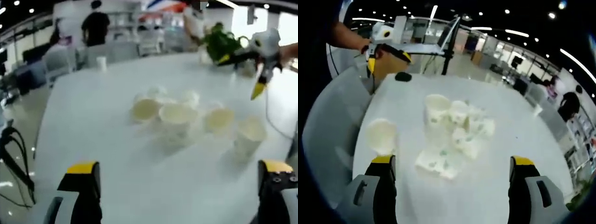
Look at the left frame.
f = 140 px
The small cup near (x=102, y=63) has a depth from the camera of thirty-six inches.
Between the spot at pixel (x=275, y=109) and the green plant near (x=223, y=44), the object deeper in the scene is the green plant near (x=223, y=44).
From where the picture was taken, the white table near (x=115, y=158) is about twelve inches away.
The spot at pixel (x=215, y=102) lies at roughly nineteen inches from the camera.
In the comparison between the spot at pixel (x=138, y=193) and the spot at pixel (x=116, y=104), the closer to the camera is the spot at pixel (x=138, y=193).
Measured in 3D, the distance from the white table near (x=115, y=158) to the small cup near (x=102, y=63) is thirty-one inches.
